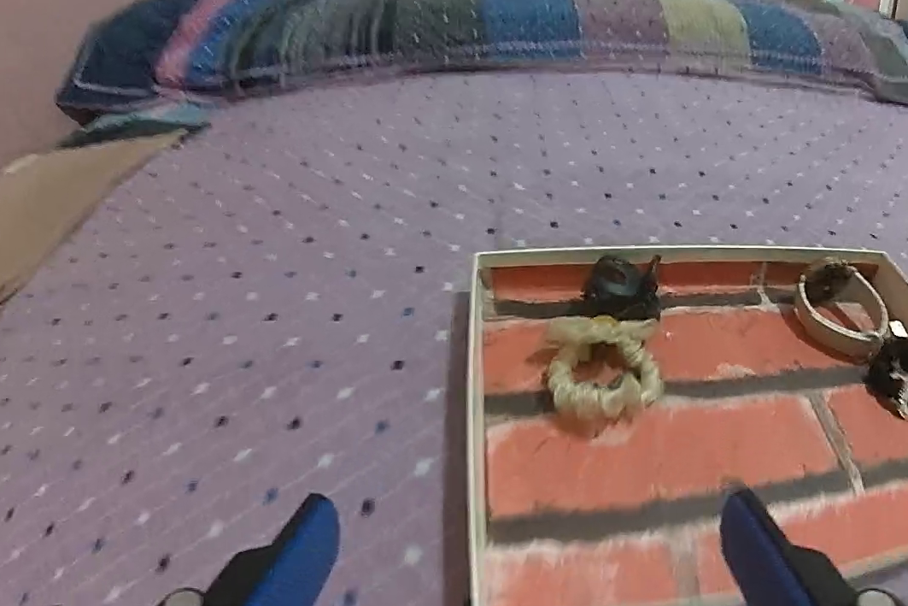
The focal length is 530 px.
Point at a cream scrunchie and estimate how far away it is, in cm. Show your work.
Location: (575, 336)
Opposite edges: (549, 369), (657, 365)
Apparent size = √((657 - 549)² + (369 - 365)²) = 108 px
Real size ≈ 6.4 cm
Distance from the camera = focal length · real size / apparent size = 530 · 6.4 / 108 = 31.4 cm
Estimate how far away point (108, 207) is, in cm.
51.4
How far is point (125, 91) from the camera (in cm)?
77.8
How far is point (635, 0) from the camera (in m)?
0.804
